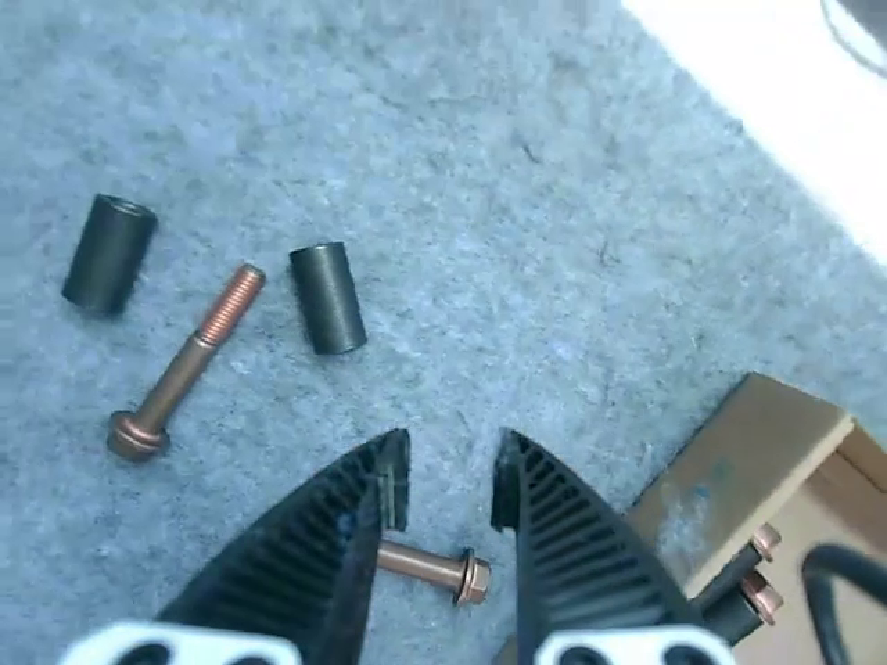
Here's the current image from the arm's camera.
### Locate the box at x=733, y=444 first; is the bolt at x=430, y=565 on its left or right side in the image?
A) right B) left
B)

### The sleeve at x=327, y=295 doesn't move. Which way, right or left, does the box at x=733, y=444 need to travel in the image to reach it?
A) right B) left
B)

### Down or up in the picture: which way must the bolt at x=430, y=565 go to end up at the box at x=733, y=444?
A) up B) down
A)

